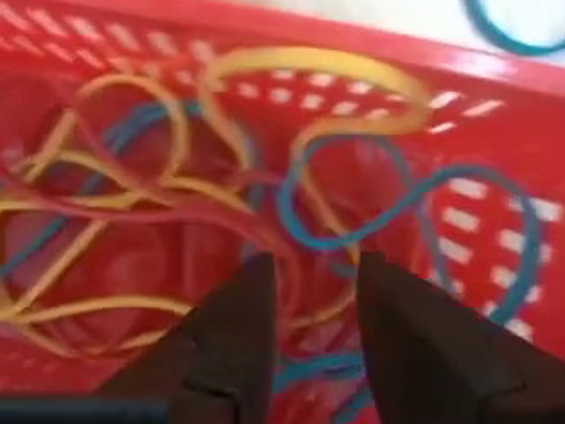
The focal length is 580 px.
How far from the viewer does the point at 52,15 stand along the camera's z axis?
0.312 feet

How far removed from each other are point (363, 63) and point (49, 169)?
88 mm

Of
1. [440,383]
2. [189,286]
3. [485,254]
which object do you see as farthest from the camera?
[189,286]

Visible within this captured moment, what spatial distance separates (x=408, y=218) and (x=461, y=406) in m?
0.074

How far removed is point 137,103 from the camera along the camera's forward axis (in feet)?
0.450

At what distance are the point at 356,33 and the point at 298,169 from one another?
1.97 inches

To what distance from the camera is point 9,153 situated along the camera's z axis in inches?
5.53

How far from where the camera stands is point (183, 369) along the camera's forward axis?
0.209 feet

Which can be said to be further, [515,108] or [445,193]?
[445,193]

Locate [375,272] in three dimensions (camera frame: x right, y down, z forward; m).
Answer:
(0.015, 0.010, 0.099)

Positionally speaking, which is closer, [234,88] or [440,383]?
[440,383]

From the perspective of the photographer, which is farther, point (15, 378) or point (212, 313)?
point (15, 378)

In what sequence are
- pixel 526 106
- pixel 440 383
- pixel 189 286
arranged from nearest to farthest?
pixel 440 383
pixel 526 106
pixel 189 286

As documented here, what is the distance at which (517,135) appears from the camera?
0.110 m

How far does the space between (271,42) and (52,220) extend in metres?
0.083

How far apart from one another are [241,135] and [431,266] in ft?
0.175

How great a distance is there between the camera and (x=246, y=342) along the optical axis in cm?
7.1

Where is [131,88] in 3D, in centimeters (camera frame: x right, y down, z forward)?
(-3.6, -2.9, 13.4)

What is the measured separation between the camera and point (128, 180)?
5.33 inches

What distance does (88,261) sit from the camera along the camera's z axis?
0.471 feet

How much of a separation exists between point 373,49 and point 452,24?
6.6cm

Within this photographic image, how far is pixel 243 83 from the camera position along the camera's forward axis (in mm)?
121

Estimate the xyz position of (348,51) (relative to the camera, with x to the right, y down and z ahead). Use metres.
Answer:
(0.010, -0.024, 0.084)
